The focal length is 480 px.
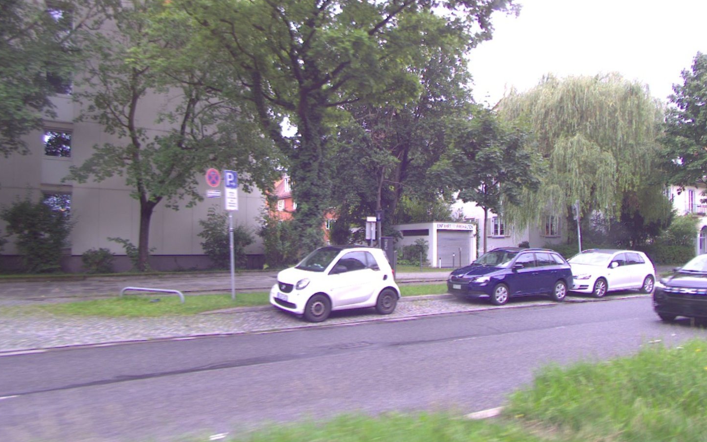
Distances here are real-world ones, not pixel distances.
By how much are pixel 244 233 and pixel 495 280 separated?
11.8m

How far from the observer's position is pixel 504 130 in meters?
16.6

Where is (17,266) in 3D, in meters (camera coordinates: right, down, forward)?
(-13.28, 1.72, 18.96)

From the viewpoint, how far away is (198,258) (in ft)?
72.3

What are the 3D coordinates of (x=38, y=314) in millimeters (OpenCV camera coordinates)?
(-6312, 1815, 9611)

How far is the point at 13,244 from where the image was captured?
19.7 m

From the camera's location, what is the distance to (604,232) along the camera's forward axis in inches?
1362

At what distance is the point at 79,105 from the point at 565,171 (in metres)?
24.5

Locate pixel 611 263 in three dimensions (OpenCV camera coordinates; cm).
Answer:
(839, 134, 1567)

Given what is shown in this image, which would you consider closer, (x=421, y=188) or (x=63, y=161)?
(x=63, y=161)

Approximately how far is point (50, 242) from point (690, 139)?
29.2 metres

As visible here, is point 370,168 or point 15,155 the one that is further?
point 370,168

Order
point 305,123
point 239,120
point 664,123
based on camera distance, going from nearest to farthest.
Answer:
point 305,123
point 239,120
point 664,123

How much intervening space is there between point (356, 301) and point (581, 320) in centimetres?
464

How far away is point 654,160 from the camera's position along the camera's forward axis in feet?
90.9

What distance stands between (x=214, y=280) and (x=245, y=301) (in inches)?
185

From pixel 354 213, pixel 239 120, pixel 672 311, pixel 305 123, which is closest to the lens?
pixel 672 311

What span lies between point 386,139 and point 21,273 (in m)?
20.3

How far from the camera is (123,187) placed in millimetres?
20496

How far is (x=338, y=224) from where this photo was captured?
1194 inches

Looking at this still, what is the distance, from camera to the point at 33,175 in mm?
20147

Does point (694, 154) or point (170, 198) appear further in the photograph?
point (694, 154)

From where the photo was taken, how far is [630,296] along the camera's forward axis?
46.1ft
